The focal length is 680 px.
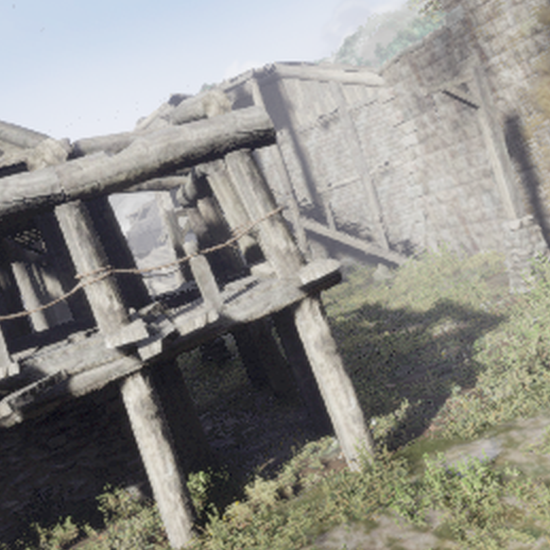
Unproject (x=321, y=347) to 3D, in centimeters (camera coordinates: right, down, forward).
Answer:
(53, 92, 889)

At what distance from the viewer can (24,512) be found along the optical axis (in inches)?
394

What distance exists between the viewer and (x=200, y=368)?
2022 centimetres

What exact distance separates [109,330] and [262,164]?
80.3 feet

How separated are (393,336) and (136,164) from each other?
9.29 metres

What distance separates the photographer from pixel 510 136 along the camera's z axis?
704 inches

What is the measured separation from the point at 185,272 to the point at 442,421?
10.7m

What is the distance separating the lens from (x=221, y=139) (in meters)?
8.97

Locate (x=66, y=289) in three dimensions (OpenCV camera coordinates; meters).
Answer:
(-3.36, 0.24, 10.46)

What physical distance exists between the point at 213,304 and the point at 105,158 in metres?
2.38

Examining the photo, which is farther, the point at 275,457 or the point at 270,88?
the point at 270,88

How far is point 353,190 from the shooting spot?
30190mm

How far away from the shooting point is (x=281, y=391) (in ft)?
44.2

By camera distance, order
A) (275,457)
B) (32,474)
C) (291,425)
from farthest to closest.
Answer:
1. (291,425)
2. (275,457)
3. (32,474)

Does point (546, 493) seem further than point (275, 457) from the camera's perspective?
No

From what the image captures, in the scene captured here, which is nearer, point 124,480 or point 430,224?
point 124,480

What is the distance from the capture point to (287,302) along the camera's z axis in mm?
8793

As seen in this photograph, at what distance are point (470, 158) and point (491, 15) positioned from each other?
4.84m

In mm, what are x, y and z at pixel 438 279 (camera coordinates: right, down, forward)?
(4799, 112, 21672)

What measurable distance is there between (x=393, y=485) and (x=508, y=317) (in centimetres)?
844

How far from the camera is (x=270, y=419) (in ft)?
42.8

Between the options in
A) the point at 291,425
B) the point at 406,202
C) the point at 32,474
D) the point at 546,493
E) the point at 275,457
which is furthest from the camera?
the point at 406,202

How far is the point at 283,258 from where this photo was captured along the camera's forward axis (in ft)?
29.3
